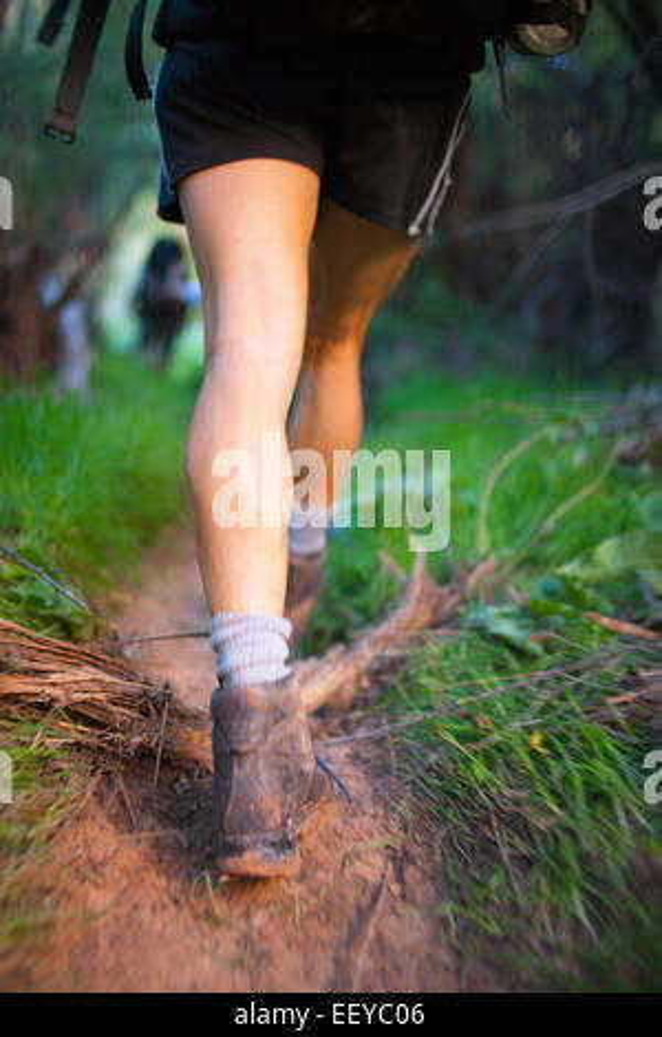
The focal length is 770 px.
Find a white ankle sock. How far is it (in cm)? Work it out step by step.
Position in the image: (250, 647)
Edge pixels: (210, 638), (287, 654)
Size in pixels = √((287 - 210)² + (654 - 638)²) = 79 px
Real size ≈ 7.6 cm
Distance = focal length · real size / size in pixels = 770 · 7.6 / 79 = 74.1 cm
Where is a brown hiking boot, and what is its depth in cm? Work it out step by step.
Position in the image: (263, 777)
Edge pixels: (263, 685), (263, 874)
Size in pixels = 874 - 685 = 189 px
Real size ≈ 17.7 cm
Distance = focal length · real size / size in pixels = 770 · 17.7 / 189 = 72.1 cm
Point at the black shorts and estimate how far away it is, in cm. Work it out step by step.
Position in the image: (318, 120)
Edge pixels: (155, 98), (462, 135)
Size in pixels = √((462 - 155)² + (135 - 98)²) = 309 px
Real size ≈ 34.8 cm
Distance = focal length · real size / size in pixels = 770 · 34.8 / 309 = 86.7 cm
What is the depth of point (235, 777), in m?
0.712
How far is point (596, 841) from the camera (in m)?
0.739
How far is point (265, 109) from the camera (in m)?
0.806
